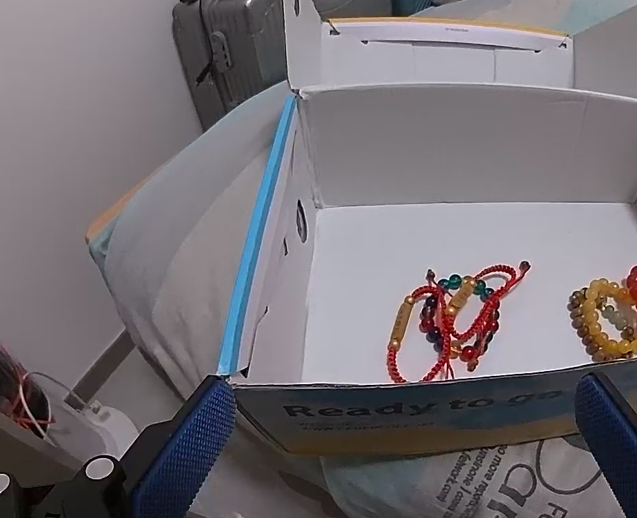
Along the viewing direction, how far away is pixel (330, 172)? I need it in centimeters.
36.0
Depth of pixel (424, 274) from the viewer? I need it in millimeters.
324
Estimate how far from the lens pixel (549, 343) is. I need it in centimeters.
26.5
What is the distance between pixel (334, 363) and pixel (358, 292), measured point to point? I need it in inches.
2.5
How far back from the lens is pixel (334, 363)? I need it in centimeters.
28.7
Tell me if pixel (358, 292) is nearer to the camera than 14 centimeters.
no
